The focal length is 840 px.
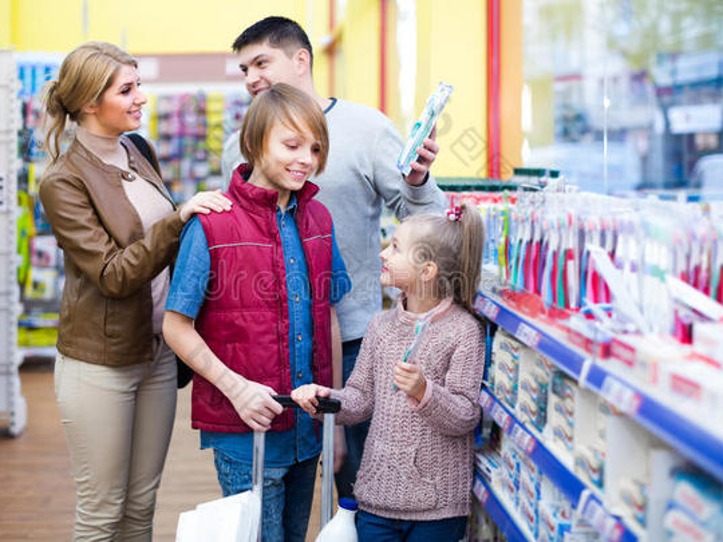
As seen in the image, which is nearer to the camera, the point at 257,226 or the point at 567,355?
the point at 567,355

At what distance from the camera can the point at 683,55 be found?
470 cm

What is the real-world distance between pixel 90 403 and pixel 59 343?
8.3 inches

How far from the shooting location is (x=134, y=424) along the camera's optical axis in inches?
99.5

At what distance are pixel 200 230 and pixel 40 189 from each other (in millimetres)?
581

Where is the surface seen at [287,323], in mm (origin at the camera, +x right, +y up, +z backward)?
(-191, -134, -2143)

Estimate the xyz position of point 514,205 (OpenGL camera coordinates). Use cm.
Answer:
(42, 18, -232)

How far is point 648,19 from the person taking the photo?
15.6 feet

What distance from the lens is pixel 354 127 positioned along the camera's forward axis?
2754mm

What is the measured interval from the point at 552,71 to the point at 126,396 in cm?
341

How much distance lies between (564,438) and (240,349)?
817 millimetres

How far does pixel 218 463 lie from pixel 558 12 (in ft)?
12.0

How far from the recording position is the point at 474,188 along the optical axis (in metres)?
3.35

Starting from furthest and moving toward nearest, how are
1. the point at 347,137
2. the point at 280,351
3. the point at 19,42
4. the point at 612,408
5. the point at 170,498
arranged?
the point at 19,42, the point at 170,498, the point at 347,137, the point at 280,351, the point at 612,408

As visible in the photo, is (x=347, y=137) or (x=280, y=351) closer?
(x=280, y=351)

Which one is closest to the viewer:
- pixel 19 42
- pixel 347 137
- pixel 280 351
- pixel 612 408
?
pixel 612 408

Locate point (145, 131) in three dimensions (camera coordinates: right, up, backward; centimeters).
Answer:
(-205, 132, -793)

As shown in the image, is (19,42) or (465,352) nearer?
(465,352)

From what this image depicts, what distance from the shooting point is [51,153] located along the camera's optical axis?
2.46 metres

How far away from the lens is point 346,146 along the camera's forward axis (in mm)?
2722

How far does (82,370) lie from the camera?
7.81ft

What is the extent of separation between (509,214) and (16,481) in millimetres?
3297

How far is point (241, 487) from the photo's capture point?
213 centimetres
